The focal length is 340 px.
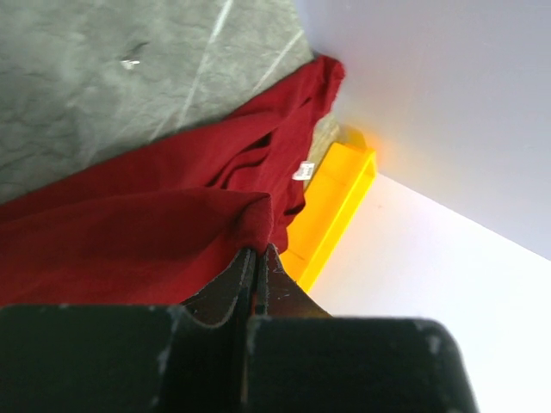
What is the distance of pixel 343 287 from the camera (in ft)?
2.375

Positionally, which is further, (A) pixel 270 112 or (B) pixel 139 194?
(A) pixel 270 112

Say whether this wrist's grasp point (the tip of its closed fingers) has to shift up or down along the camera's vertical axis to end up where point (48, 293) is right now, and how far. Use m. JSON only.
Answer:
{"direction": "down", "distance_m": 0.021}

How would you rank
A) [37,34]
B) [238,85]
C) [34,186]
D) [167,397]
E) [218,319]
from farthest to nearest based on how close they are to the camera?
1. [238,85]
2. [34,186]
3. [37,34]
4. [218,319]
5. [167,397]

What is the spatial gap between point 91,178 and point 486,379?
764mm

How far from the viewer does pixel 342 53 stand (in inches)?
10.82

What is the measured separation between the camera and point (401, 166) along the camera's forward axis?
55.2 centimetres

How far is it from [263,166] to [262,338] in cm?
24.0

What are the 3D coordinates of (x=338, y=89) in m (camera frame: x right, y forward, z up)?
(0.063, 0.328, 0.117)

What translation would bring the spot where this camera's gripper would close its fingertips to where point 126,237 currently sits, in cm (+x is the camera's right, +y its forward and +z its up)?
(-6.4, 0.9, 0.4)

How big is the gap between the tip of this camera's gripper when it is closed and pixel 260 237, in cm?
1.3

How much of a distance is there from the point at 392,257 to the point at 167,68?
0.638 meters

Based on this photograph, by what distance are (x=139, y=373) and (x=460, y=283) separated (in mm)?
744

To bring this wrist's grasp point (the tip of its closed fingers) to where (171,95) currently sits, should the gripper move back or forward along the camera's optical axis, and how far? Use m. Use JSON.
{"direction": "forward", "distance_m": 0.021}

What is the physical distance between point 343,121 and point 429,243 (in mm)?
364

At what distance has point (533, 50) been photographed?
0.544 feet

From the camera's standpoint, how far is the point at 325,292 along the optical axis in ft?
2.409

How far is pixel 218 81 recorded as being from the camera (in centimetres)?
19.6

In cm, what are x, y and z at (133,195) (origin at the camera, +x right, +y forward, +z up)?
(-6.5, 15.6, 0.6)

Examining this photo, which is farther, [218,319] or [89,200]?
[89,200]

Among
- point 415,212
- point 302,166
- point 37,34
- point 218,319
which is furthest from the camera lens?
point 415,212

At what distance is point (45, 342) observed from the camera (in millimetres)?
32

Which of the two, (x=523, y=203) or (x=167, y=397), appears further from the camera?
(x=523, y=203)

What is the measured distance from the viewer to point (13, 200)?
0.416 feet

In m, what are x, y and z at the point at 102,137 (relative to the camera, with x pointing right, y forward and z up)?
(-0.076, 0.147, 0.031)

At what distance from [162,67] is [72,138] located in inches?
2.04

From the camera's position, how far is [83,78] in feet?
0.414
